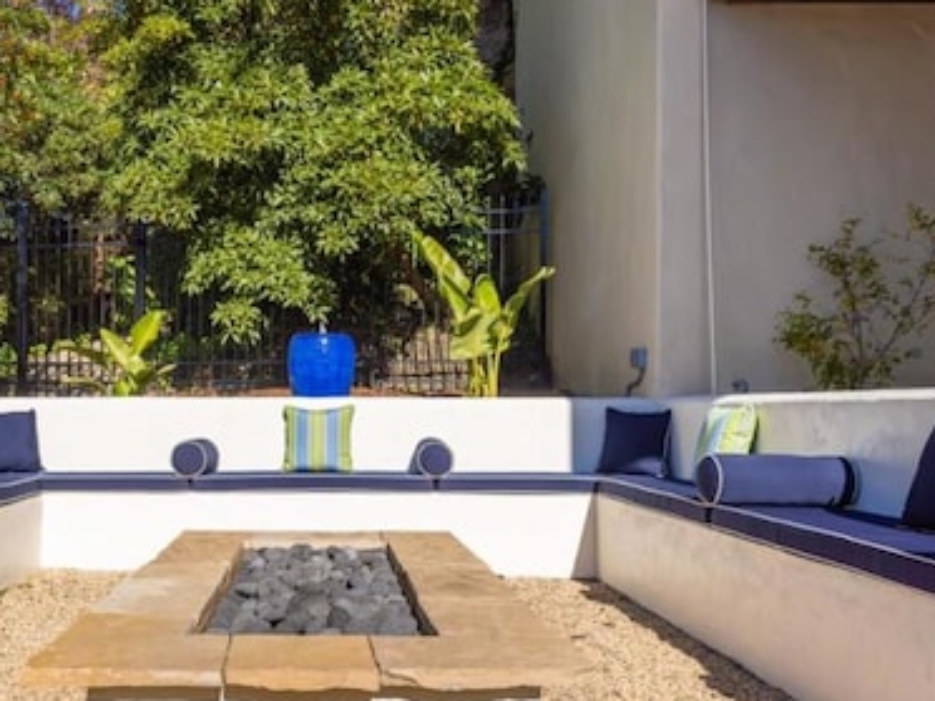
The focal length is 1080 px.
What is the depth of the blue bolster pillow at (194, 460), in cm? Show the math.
Endpoints: (169, 458), (219, 458)
Physical span ~ 26.5 cm
Span in pixels = 219 - 169 = 50 px
Distance from the camera = focal length * physical span / span in pixels = 1080 * 26.5 / 50 = 572.4 cm
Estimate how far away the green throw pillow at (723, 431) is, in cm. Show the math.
Endpoints: (700, 430), (757, 430)
Physical span ~ 24.7 cm
Span in pixels = 757 - 700 = 57 px
Distance from the camera = focal length * physical span / span in pixels = 1080 * 24.7 / 57 = 468.0 cm
